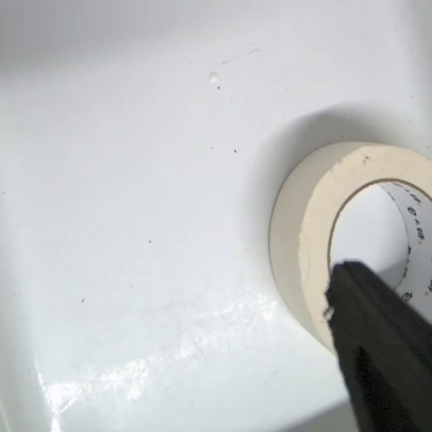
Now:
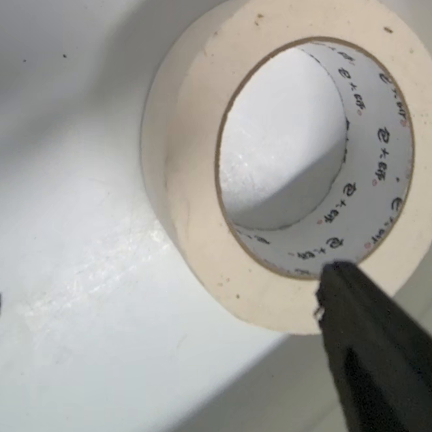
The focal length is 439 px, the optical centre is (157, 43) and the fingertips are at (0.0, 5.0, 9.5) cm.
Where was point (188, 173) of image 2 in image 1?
[312, 242]
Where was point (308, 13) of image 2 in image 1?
[396, 163]
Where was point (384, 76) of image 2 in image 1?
out of view
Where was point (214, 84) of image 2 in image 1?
[334, 192]
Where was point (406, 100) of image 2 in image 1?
out of view
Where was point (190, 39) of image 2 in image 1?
[317, 161]
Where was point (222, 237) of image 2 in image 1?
[324, 297]
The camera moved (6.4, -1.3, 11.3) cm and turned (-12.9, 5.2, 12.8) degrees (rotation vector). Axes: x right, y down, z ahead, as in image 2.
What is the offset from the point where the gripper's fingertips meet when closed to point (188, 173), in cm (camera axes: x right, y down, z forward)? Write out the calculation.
Match in image 1: (312, 242)
Lens distortion: small
With the camera's turn undone = (312, 242) rotated by (12.9, -5.2, -12.8) degrees = (286, 98)
Disparity in x = 286 − 188 = 98 px
Pixels from centre = 286 − 157 = 129 px
Depth = (focal length × move right − pixels from centre × move ahead) / disparity = (439 × 6.4 − 129 × 11.3) / 98 = (2809.6 − 1457.7) / 98 = 1351.9 / 98 = 13.8 cm
Right of the camera ≈ 1.0 cm
Down from the camera ≈ 3.8 cm
Offset = (right, down, depth) − fingertips = (1.0, 3.8, 13.8) − (0.0, 5.0, 9.5) = (1.0, -1.2, 4.3) cm
Is that point where the fingertips would close? no
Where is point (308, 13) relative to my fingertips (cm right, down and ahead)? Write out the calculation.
Match in image 1: (396, 163)
Lens distortion: small
With the camera's turn undone = (396, 163) rotated by (12.9, -5.2, -12.8) degrees = (351, 12)
Disparity in x = 351 − 308 = 43 px
Pixels from centre = 351 − 157 = 194 px
Depth = (focal length × move right − pixels from centre × move ahead) / disparity = (439 × 6.4 − 194 × 11.3) / 43 = (2809.6 − 2192.2) / 43 = 617.4 / 43 = 14.4 cm
Right of the camera = (x − centre x) × depth / focal length = (308 − 157) × 14.4 / 439 = 5.0 cm
Down from the camera = (y − centre y) × depth / focal length = (13 − 43) × 14.4 / 439 = -1.0 cm
Offset = (right, down, depth) − fingertips = (5.0, -1.0, 14.4) − (0.0, 5.0, 9.5) = (5.0, -6.0, 4.9) cm
Is that point where the fingertips would close? no
